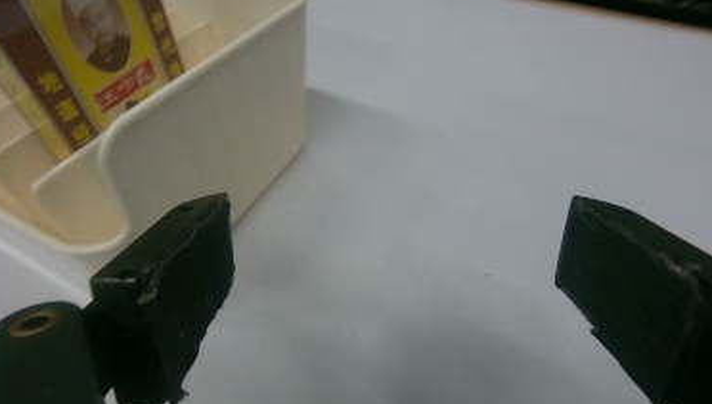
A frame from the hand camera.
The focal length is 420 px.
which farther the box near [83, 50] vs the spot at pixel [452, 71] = spot at pixel [452, 71]
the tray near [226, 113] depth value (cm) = 15.8
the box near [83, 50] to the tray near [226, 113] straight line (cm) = 5.0
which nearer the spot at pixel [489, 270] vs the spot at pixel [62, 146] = spot at pixel [62, 146]
